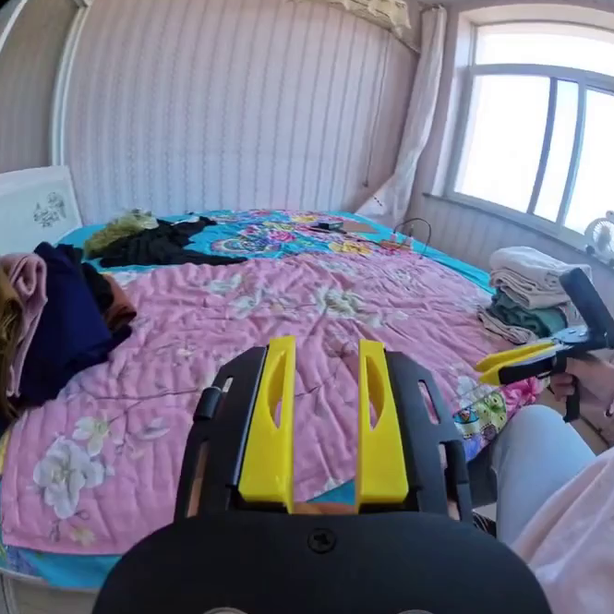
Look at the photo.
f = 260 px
**how far away is point (402, 311) from the camera in this shot
Report lengths in cm. A rough figure will do. Write numbers in words.**
seventy-nine centimetres

**Distance of point (426, 204) from the lens, in cm? A rough figure will do. Write numbers in words.**
two hundred thirty-four centimetres

**From the camera, how far is point (389, 246), in cm? A rough figure will do. Write numbers in words.**
one hundred fifty-five centimetres

**From this vantage point, how far off is point (291, 219), in cm? A rough figure will do. Write numbers in words.**
one hundred ninety-two centimetres

**In this picture, how far from the camera is point (336, 437), in cm? A rough figure will do. Write numbers in words.**
thirty-nine centimetres

